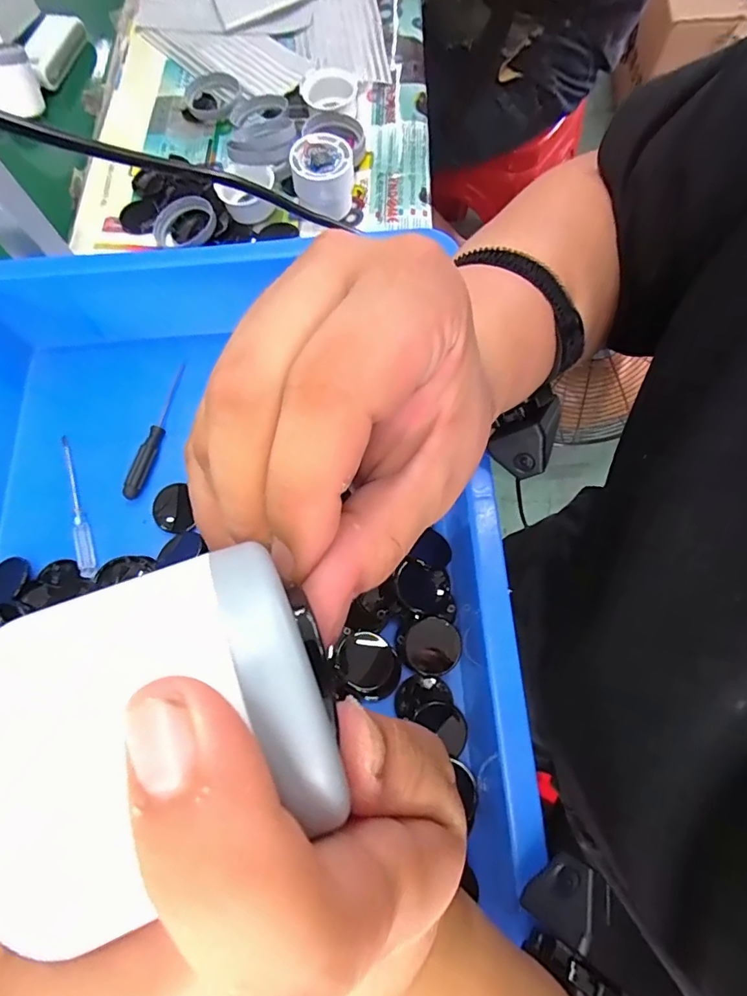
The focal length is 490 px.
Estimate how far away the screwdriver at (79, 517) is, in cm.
37.3
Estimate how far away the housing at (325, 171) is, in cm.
44.9
